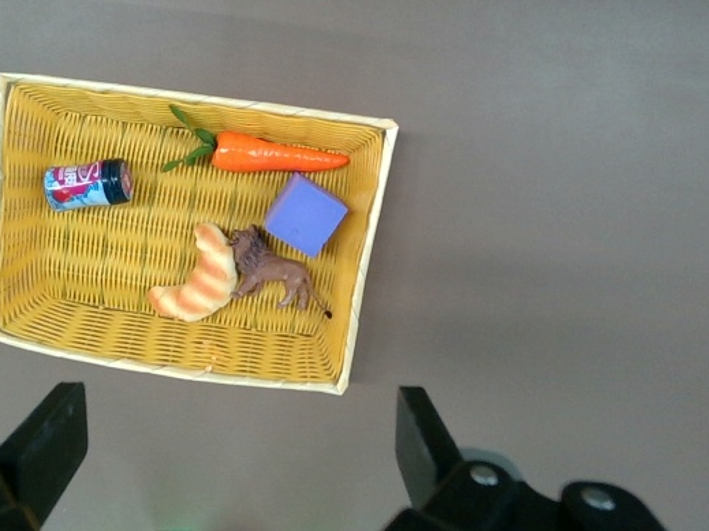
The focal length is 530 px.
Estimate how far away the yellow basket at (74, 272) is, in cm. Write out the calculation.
Actual size: about 29.1 cm
Opposite edges: (163, 374), (198, 96)
Apparent size = sqrt((198 - 163)^2 + (374 - 96)^2) = 280 px
Depth = focal length * actual size / apparent size = 530 * 29.1 / 280 = 55.1 cm
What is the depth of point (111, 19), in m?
0.560
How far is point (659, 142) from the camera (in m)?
0.569
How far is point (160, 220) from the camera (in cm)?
59.1
